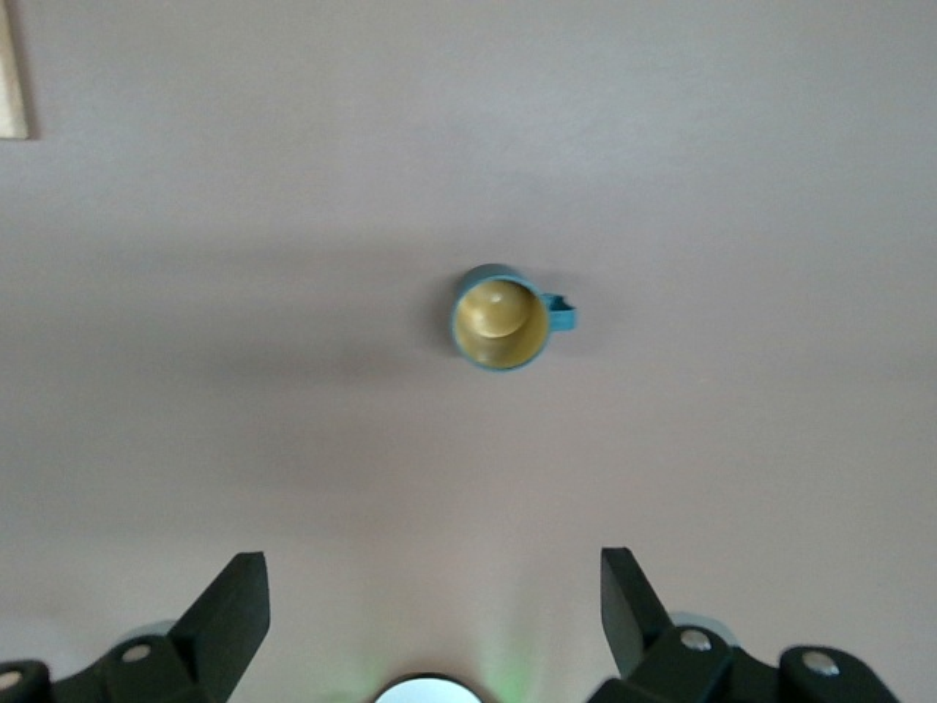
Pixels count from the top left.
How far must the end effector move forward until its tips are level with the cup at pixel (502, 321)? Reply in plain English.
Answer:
The gripper's remaining advance to be level with the cup at pixel (502, 321) is 15.5 inches.
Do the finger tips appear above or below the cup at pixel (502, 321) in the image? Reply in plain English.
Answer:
In the image, the finger tips are below the cup at pixel (502, 321).
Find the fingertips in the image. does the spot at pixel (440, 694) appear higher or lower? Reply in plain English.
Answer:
The spot at pixel (440, 694) is lower in the image.
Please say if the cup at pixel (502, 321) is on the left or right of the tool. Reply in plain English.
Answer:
The lateral correction needed for the cup at pixel (502, 321) is to the right.
